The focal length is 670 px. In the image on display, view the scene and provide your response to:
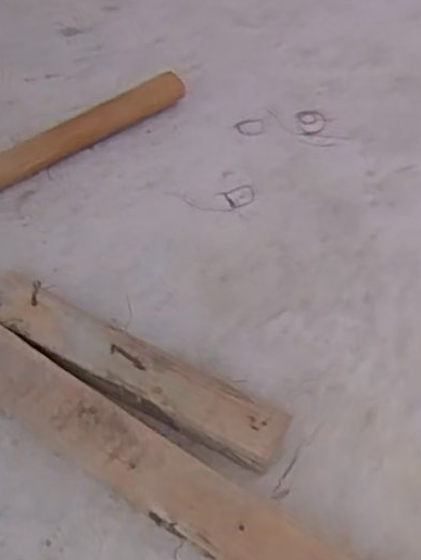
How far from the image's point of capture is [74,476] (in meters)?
0.569

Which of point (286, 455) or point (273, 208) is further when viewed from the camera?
point (273, 208)

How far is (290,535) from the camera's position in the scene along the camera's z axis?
0.533 meters

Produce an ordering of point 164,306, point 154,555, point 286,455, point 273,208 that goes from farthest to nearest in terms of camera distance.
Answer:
point 273,208, point 164,306, point 286,455, point 154,555

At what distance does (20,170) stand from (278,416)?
1.285ft

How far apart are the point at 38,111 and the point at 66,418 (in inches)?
16.45

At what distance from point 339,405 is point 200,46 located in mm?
531

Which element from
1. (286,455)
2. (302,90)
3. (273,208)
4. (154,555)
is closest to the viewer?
(154,555)

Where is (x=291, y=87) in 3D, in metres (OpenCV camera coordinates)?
(0.105, -0.250, 0.868)

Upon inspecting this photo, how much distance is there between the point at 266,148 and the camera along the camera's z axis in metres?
0.809

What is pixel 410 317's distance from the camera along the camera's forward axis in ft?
2.261

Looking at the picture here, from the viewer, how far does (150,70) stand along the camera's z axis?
0.877 meters

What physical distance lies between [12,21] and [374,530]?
2.488 ft

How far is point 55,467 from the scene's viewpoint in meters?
0.572

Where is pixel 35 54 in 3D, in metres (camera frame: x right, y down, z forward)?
(-0.225, -0.290, 0.850)

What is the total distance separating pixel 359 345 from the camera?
26.30 inches

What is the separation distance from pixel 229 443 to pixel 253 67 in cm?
53.0

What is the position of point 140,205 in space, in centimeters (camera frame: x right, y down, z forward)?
(-7.8, -8.3, 74.2)

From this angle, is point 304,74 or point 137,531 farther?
point 304,74

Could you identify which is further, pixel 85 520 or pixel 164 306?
pixel 164 306

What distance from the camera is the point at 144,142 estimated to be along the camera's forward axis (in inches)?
31.08

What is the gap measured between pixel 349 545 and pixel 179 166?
0.436 metres

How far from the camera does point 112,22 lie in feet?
3.021
